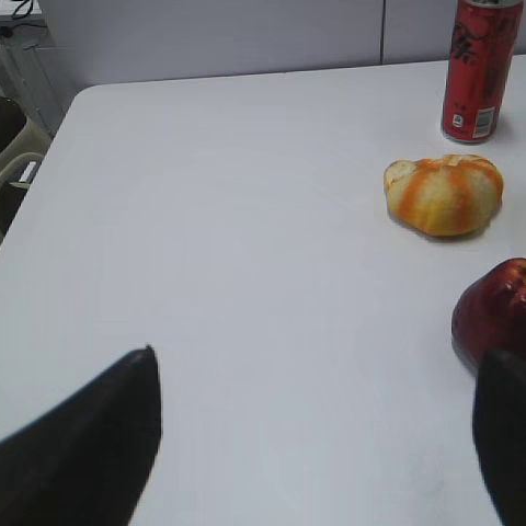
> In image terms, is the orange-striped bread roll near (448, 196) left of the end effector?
No.
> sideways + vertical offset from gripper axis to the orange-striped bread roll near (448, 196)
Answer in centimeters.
You'd move 11 cm right and 5 cm down.
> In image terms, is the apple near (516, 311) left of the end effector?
No.
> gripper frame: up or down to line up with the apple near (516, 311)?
You'd move down.
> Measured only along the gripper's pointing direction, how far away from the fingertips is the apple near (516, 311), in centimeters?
The apple near (516, 311): 19 cm.
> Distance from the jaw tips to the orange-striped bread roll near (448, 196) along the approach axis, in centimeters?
32 cm more.
